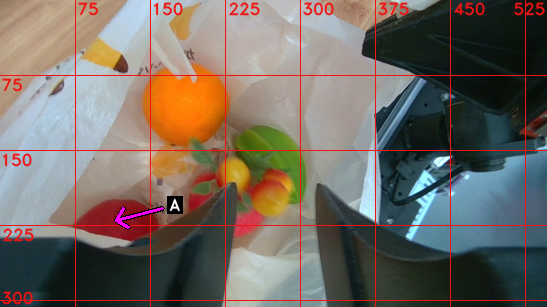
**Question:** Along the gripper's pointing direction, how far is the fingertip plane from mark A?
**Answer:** 2.4 cm

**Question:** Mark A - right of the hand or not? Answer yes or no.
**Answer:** no

